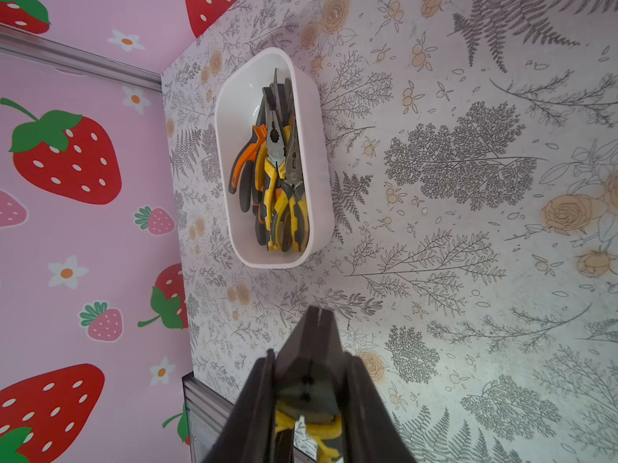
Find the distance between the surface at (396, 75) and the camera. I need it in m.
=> about 0.280 meters
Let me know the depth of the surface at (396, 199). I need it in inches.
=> about 11.6 inches
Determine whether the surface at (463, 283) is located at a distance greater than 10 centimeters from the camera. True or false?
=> true
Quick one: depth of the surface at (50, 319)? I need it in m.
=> about 0.516 meters
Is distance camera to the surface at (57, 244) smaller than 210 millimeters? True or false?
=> false
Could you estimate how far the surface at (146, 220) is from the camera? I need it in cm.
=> about 65.1 centimeters
